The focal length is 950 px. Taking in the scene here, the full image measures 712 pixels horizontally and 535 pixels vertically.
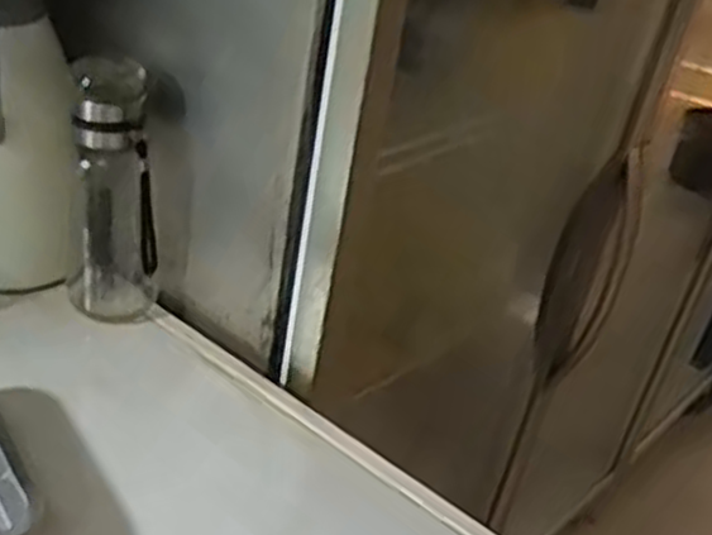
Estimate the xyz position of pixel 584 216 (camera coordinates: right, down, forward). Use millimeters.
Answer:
(283, -59, 1239)

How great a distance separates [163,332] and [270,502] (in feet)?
0.836

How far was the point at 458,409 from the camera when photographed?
1353 millimetres

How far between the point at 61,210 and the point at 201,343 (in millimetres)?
179

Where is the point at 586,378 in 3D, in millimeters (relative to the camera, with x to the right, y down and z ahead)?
(408, 203, 1737)

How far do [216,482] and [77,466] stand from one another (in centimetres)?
10.8

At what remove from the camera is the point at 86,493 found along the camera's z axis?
0.679 meters

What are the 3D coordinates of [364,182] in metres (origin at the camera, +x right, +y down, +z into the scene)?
(0.006, -0.064, 0.760)

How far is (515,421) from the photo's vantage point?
1.377m

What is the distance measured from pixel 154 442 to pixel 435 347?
2.051 ft

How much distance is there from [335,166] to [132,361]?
0.962 feet

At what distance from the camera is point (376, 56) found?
713 millimetres

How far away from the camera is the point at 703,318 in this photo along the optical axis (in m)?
2.296

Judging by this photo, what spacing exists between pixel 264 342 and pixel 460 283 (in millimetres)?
470

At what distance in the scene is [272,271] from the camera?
0.818m

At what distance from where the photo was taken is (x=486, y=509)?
142.1 centimetres

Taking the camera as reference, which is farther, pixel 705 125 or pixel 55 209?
pixel 705 125

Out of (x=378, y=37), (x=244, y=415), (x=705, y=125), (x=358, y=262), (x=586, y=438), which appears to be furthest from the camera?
(x=705, y=125)

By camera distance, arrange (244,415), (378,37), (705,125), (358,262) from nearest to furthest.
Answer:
(378,37), (244,415), (358,262), (705,125)

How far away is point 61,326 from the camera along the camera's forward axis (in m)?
0.903

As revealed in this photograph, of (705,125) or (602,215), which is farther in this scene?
(705,125)

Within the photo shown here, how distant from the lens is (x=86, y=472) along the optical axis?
69.6 cm

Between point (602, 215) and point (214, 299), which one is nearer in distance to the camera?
point (214, 299)
